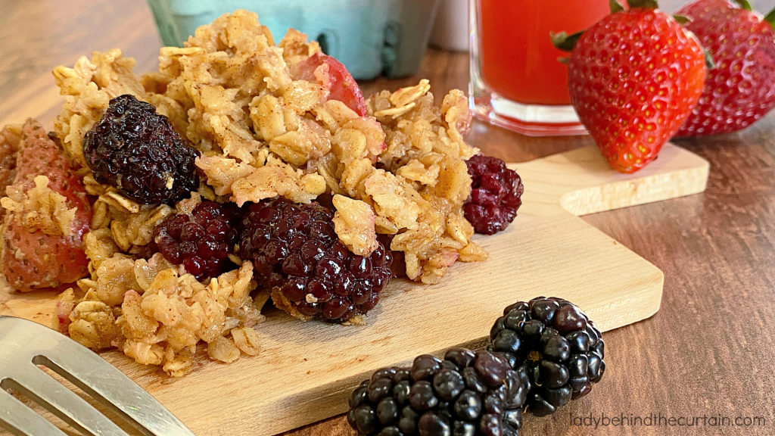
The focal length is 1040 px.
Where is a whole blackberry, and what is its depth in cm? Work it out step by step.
Pixel: (311, 261)
Opposite edges: (243, 218), (376, 303)
Span in the image = √((376 - 243)² + (303 - 218)²) = 158 px
True span ≈ 2.6 cm
Distance = focal length × true span / span in the image = 1040 × 2.6 / 158 = 17.1 cm
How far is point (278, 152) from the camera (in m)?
0.18
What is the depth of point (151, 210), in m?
0.18
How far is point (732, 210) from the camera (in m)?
0.22
